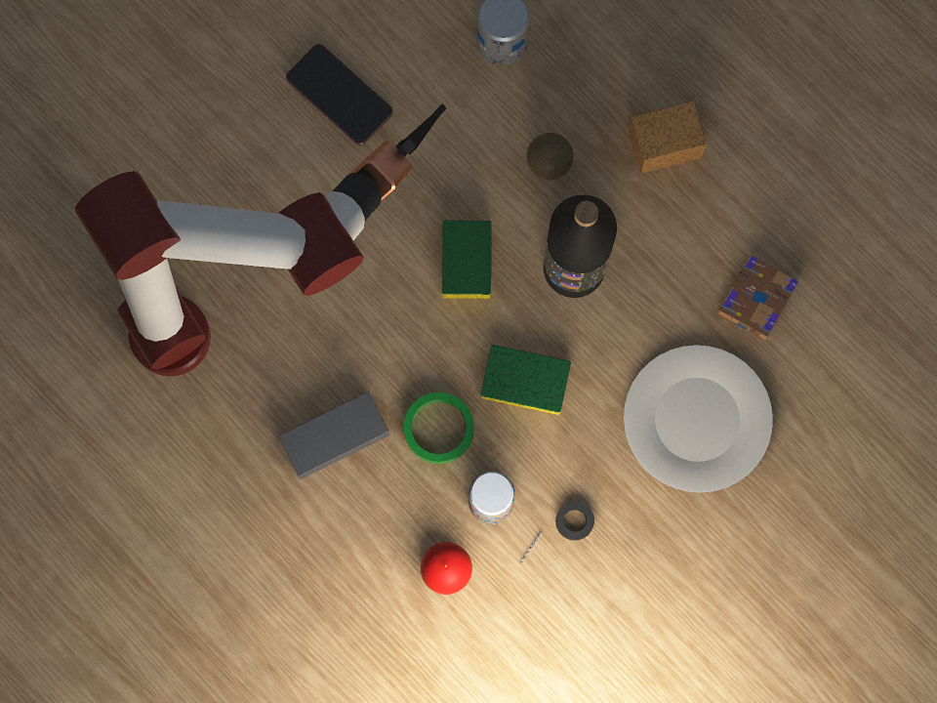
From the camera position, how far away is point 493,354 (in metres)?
2.87

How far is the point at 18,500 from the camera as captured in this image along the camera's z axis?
285.8 cm

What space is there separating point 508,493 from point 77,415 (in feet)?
2.04

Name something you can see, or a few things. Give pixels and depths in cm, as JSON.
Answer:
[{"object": "can", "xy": [503, 30], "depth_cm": 286.9}]

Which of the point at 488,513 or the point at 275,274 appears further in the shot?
the point at 275,274

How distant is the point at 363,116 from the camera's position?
2.95 meters

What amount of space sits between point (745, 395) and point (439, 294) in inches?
17.73

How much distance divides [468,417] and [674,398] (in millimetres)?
289

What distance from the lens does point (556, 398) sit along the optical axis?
9.377ft

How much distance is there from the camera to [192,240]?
235.4 cm

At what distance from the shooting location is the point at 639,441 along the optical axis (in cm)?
286.1

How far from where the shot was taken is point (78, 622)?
282.8 centimetres

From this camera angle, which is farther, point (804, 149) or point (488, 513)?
point (804, 149)

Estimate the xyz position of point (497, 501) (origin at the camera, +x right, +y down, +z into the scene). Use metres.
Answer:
(0.038, 0.199, 2.744)

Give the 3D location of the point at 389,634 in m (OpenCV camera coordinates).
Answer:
(-0.107, 0.386, 2.825)

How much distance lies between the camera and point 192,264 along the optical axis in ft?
9.58

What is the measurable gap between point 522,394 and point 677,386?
8.63 inches
